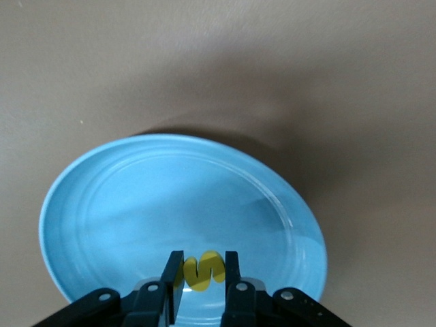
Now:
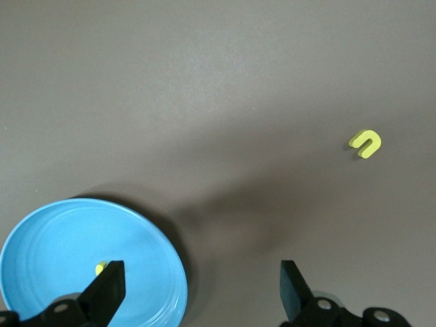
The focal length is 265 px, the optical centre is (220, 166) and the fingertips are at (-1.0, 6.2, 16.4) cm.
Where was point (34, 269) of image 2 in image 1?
[88, 233]
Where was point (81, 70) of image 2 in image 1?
out of view
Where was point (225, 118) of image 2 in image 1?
out of view
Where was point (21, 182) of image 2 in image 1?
[56, 108]
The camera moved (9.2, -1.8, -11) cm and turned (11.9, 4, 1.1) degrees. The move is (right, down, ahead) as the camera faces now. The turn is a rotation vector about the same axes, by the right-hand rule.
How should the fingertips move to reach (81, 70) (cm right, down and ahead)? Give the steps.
In image 1: out of view, so can't triangulate
Depth ≈ 25.2 cm
Right of the camera = (x − centre x) × depth / focal length = (81 − 220) × 25.2 / 265 = -13.2 cm
Down from the camera = (y − centre y) × depth / focal length = (70 − 166) × 25.2 / 265 = -9.1 cm
From the fingertips = (right, down, depth) − fingertips = (-13.2, -9.1, 25.2) − (-1.0, 6.2, 16.4) = (-12.2, -15.3, 8.8) cm
Between the fingers? no
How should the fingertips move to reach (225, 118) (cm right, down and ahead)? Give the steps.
In image 1: out of view, so can't triangulate
Depth ≈ 25.8 cm
Right of the camera = (x − centre x) × depth / focal length = (225 − 220) × 25.8 / 265 = 0.5 cm
Down from the camera = (y − centre y) × depth / focal length = (118 − 166) × 25.8 / 265 = -4.7 cm
From the fingertips = (right, down, depth) − fingertips = (0.5, -4.7, 25.8) − (-1.0, 6.2, 16.4) = (1.5, -10.9, 9.4) cm
Between the fingers? no
